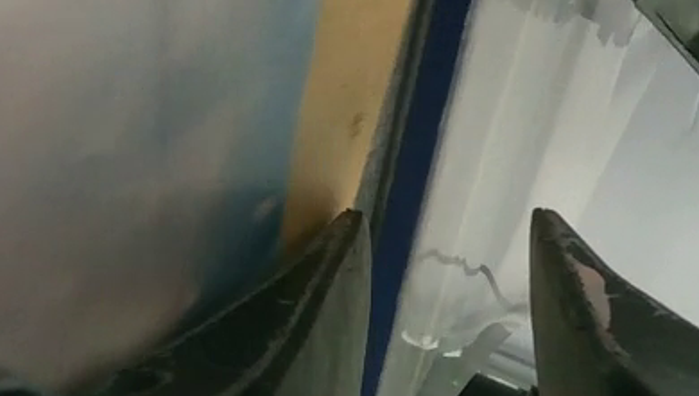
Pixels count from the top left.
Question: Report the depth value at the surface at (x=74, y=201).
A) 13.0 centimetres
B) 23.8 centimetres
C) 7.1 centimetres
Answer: C

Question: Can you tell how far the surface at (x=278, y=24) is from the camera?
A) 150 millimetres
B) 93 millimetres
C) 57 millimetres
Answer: B

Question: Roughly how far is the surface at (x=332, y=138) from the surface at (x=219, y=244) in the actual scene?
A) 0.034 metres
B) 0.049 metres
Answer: A

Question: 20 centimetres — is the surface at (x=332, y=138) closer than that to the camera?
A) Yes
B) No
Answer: A

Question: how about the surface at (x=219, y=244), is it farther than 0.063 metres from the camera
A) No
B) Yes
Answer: B

